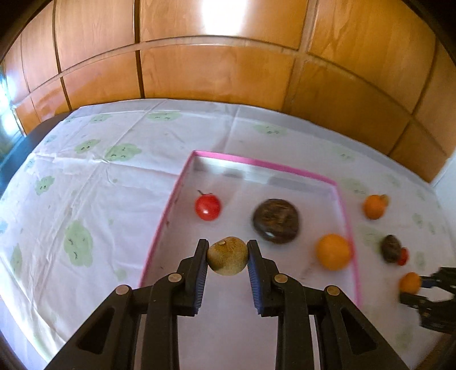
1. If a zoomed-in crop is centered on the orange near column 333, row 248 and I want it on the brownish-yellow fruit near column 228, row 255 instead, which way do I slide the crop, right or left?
Left.
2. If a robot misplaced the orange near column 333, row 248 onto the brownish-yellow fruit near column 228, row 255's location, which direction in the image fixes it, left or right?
Right.
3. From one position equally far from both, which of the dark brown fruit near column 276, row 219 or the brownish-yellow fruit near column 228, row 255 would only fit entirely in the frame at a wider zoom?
The dark brown fruit.
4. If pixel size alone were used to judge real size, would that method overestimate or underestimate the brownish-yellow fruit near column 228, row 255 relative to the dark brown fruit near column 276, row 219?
Overestimate.
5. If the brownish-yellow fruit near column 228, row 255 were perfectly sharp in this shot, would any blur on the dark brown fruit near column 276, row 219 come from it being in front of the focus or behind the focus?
Behind the focus.
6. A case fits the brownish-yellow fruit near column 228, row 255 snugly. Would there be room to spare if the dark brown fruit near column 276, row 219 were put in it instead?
No.
